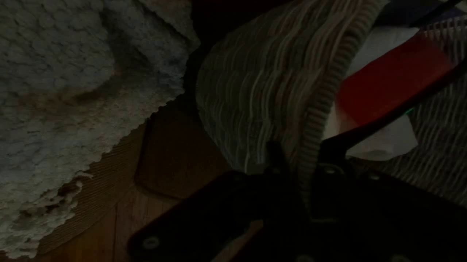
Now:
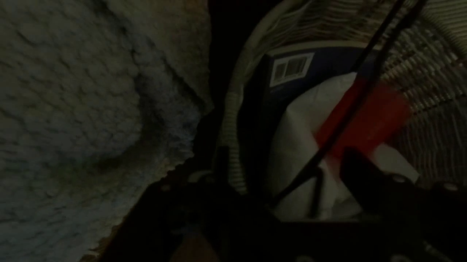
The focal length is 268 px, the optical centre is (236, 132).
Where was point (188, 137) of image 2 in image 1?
[177, 73]
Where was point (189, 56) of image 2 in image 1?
out of view
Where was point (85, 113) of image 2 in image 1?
[46, 47]
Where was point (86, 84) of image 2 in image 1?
[42, 19]
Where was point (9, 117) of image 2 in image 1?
out of view
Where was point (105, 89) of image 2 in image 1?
[65, 24]
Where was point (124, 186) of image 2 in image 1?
[102, 117]
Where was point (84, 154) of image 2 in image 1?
[54, 86]
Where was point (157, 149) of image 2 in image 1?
[142, 85]
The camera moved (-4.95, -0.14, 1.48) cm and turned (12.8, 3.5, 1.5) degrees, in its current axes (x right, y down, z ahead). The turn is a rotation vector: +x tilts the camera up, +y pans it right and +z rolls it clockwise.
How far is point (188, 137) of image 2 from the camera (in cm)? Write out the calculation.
Same point in image 1: (177, 73)
Lens distortion: small
Without the rotation = (177, 73) rotated by (-12.8, -3.5, -1.5) degrees = (160, 135)
Parallax in x = 160 - 188 = -28 px
Pixels from centre = 160 - 236 = -76 px
Depth = (focal length × move right - pixels from centre × move ahead) / parallax = (268 × (-4.95) - (-76) × 1.48) / (-28) = (-1326.6 - (-112.48)) / (-28) = -1214.12 / (-28) = 43.4 cm
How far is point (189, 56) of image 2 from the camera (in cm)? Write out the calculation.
Same point in image 1: out of view, so can't triangulate
Depth ≈ 30.5 cm
